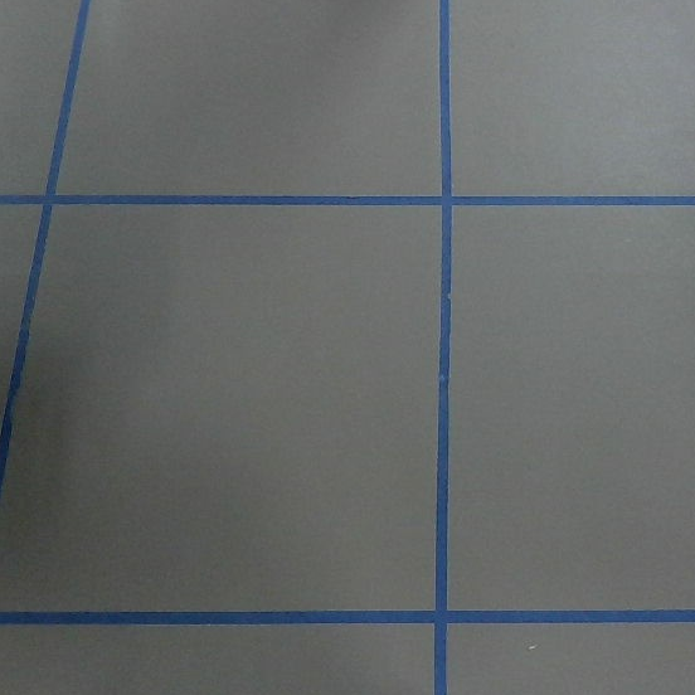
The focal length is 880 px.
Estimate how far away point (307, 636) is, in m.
0.753
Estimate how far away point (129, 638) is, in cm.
74.9
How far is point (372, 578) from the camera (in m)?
0.765
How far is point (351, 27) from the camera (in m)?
0.979
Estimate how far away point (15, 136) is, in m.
0.925
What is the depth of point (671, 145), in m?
0.930
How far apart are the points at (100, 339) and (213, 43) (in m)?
0.351
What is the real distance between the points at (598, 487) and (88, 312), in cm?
51.5
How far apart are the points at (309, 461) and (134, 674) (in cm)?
22.5
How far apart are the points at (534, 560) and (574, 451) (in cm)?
10.5
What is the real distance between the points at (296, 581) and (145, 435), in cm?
19.7
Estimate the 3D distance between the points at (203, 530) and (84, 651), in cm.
13.3
